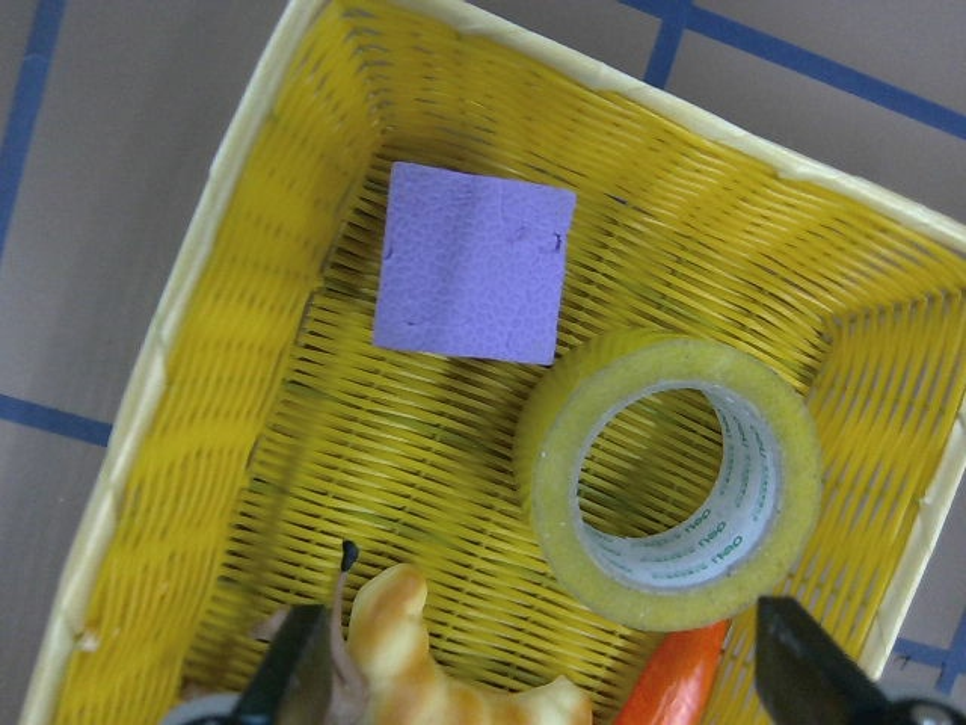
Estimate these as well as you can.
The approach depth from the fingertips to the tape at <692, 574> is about 114 millimeters.
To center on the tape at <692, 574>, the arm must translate right.
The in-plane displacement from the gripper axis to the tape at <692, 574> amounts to 69 millimeters right and 39 millimeters down.
